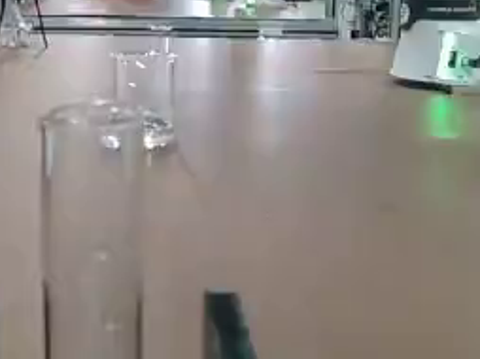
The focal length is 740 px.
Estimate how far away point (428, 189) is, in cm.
67.6
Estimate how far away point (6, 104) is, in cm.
103.2
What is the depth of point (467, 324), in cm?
42.5
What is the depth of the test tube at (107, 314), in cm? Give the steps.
Actual size ≈ 1.8 cm
Endpoints: (44, 314), (143, 315)
Apparent size = √((143 − 44)² + (315 − 314)²) = 99 px
Depth = focal length × actual size ÷ apparent size = 740 × 1.8 ÷ 99 = 13.5 cm
